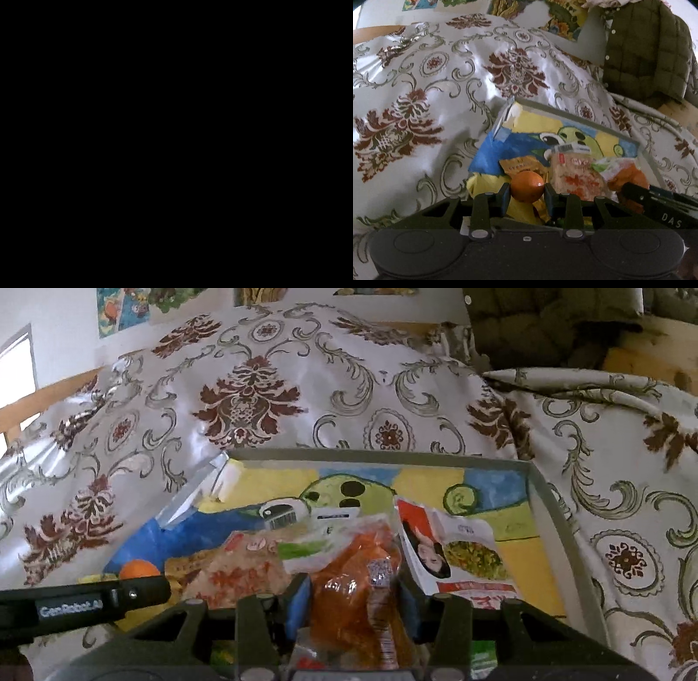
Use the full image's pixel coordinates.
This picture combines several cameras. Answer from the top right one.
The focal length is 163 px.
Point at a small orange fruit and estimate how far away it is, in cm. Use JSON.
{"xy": [527, 186], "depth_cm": 13.5}
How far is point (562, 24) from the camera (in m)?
0.69
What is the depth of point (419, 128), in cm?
20.8
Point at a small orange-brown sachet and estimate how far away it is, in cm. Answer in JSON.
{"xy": [523, 165], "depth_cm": 22.7}
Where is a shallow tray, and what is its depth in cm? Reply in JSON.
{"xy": [576, 121], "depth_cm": 34.7}
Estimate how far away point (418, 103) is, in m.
0.23
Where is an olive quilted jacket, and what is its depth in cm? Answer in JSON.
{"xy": [644, 54], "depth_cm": 43.9}
